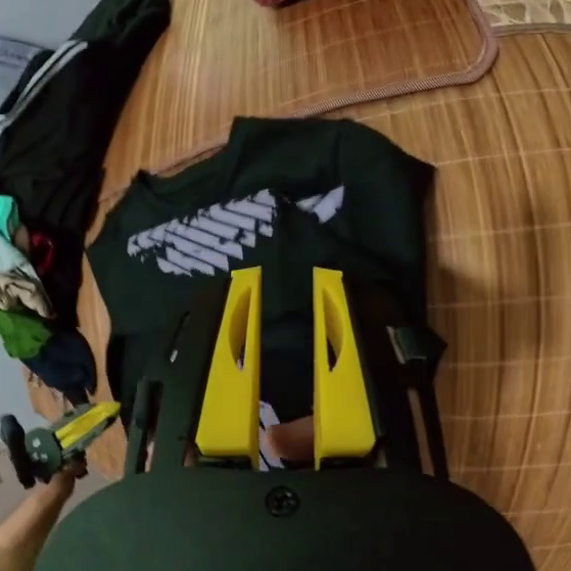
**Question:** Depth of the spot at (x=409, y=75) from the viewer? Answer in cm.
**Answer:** 21.1cm

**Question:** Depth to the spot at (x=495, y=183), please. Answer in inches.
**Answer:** 7.5in

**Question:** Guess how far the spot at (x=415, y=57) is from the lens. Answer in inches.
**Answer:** 8.1in

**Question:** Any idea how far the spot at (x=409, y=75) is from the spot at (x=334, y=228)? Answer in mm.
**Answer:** 170mm

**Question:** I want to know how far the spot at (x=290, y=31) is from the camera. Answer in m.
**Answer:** 0.268m

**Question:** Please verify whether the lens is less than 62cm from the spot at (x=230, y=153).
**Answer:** Yes

